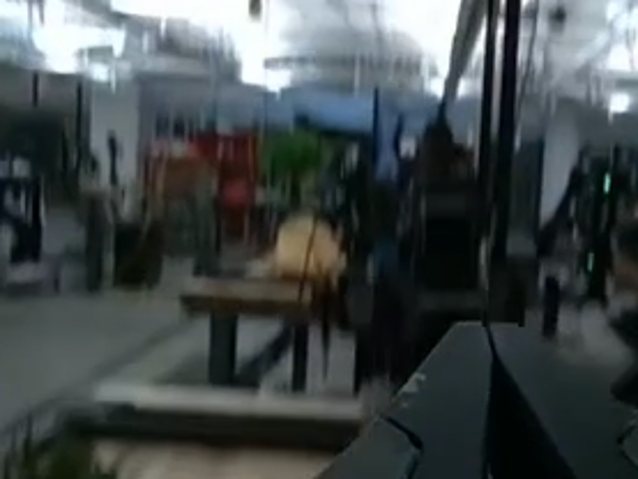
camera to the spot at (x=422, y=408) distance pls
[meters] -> ~0.08 m
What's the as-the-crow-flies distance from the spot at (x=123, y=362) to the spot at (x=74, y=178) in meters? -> ~1.65 m
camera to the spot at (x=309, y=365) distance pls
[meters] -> ~2.56 m
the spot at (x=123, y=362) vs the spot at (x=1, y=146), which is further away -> the spot at (x=1, y=146)
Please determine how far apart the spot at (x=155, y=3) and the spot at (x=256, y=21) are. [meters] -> ~0.68 m
